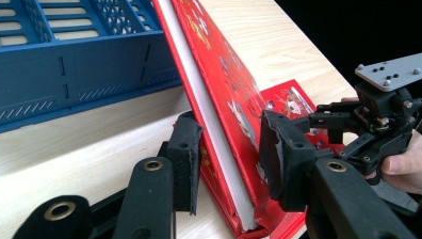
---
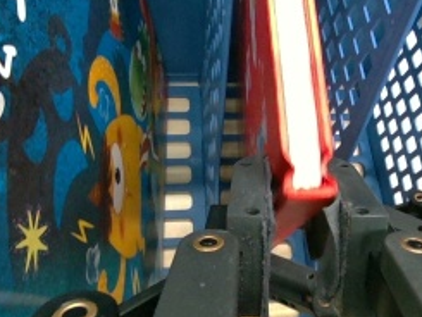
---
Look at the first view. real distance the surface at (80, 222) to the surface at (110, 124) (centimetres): 23.0
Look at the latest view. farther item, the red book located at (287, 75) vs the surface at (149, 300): red book located at (287, 75)
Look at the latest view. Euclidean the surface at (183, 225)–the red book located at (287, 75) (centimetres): 24.1
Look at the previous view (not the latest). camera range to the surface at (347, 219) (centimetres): 5.1
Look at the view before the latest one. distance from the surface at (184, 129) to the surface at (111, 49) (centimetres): 16.7
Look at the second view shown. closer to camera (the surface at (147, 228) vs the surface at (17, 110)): surface at (17, 110)
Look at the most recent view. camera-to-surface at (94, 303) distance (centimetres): 6.2
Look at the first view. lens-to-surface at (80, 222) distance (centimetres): 5.3
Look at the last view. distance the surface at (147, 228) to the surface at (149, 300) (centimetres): 19.2
